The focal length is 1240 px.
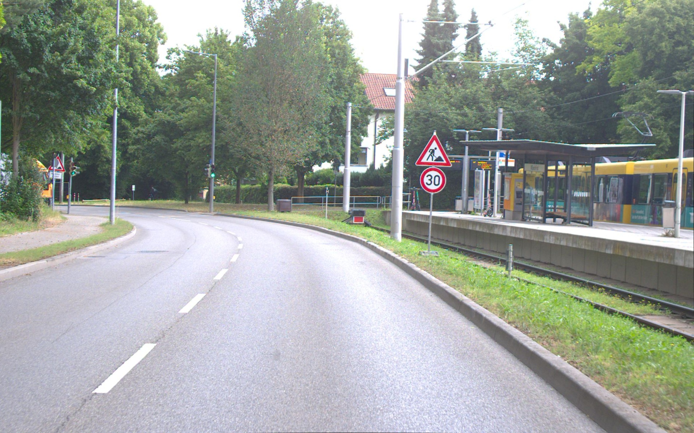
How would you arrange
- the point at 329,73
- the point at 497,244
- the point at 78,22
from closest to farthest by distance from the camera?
the point at 78,22 → the point at 497,244 → the point at 329,73

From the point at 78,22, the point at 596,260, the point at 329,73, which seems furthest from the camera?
the point at 329,73

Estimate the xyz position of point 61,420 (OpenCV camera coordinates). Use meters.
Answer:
(-1.84, 1.35, 8.05)

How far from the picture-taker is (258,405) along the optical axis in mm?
8767

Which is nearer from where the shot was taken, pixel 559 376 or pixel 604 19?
pixel 559 376

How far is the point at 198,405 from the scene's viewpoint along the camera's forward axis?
8691mm

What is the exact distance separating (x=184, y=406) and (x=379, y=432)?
1.60 m

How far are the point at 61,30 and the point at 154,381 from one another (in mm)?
32475

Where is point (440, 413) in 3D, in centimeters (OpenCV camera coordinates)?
(65, 137, 850)

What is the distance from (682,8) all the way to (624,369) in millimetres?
59356

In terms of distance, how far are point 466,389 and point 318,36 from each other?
215 feet

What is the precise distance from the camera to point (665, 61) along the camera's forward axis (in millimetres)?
67409

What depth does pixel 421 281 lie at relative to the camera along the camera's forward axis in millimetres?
20959

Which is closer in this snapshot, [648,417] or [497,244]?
[648,417]

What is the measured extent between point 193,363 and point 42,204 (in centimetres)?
3302

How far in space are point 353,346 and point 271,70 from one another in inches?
2284

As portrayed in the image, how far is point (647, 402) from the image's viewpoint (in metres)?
8.02

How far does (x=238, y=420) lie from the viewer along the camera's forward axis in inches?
326

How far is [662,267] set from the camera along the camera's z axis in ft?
92.9

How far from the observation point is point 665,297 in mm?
25673

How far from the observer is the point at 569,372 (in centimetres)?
945

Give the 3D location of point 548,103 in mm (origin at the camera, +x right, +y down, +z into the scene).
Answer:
(13071, -6923, 79483)

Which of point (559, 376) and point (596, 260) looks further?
point (596, 260)
